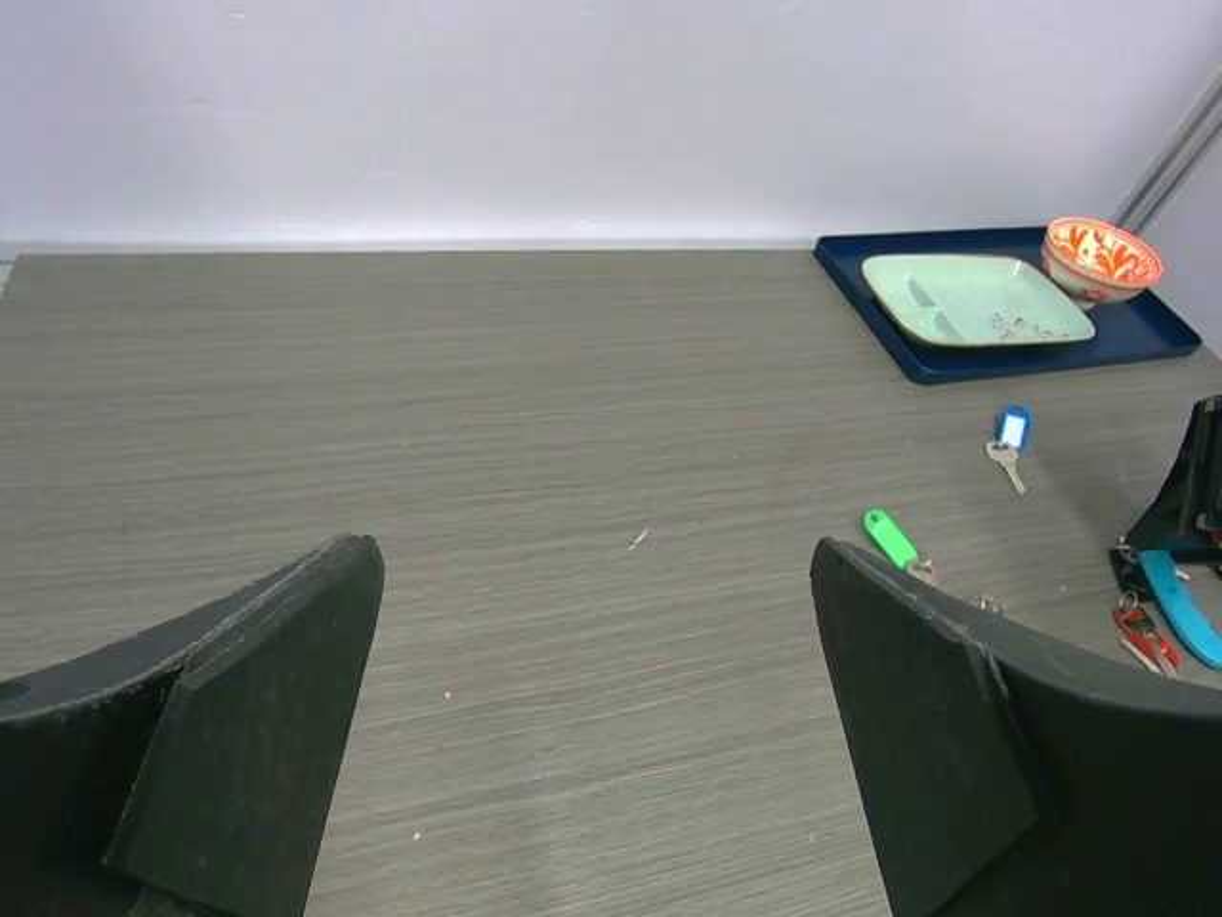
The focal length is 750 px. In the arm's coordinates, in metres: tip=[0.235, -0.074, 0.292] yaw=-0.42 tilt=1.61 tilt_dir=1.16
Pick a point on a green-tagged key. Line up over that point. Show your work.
Green-tagged key: at (888, 535)
Where the gripper would land: (515, 888)
Gap right in the image ≈ 0.242 m
Gap up in the image ≈ 0.223 m
Image right, in the arm's axes = (cos(yaw), sin(yaw)) = (cos(-0.42), sin(-0.42)) = (0.913, -0.408)
Image up, in the arm's axes = (-sin(yaw), cos(yaw)) = (0.408, 0.913)
Move = gap right × image right + gap up × image up = 0.242 × (0.913, -0.408) + 0.223 × (0.408, 0.913) = (0.312, 0.105) m
Target = tip + move = (0.235, -0.074) + (0.312, 0.105) = (0.547, 0.031) m
Length of the move = √(0.312² + 0.105²) = 0.329 m
Lined up before the move (within 0.02 m)? 0.329 ≥ 0.02, so no
